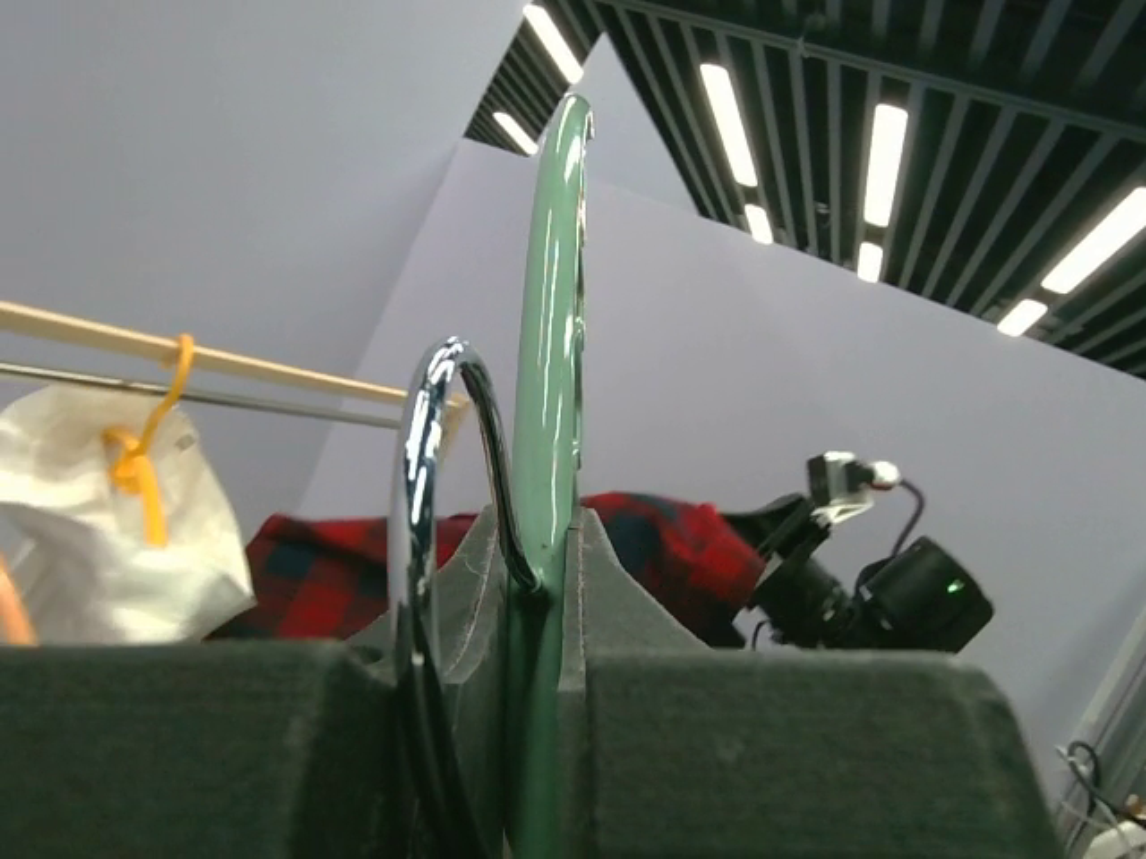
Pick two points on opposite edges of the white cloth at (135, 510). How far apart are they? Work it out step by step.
True span ≈ 14.0 cm
Edge pixels: (22, 531), (224, 495)
Apparent span = √((224 - 22)² + (531 - 495)²) = 205 px
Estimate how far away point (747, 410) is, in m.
0.86
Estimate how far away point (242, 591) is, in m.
0.41
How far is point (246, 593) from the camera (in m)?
0.42
